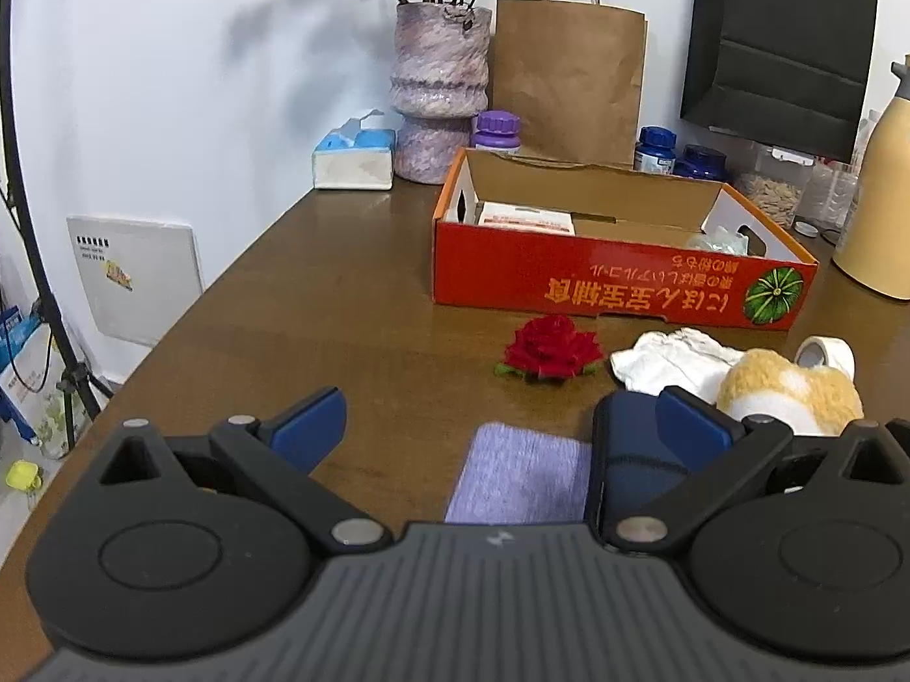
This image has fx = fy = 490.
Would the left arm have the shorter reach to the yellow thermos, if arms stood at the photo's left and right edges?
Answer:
no
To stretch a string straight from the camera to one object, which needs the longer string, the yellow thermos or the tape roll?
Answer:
the yellow thermos
